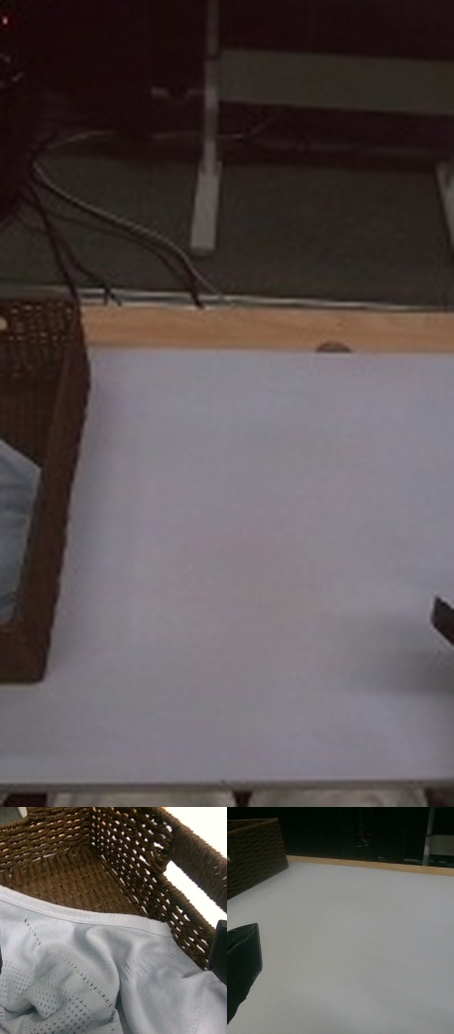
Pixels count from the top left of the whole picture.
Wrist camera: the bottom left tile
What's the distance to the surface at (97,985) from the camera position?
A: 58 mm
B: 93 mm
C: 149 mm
C
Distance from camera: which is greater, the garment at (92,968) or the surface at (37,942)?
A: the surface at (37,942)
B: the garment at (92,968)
A
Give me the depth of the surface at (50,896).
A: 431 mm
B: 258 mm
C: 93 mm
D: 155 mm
B
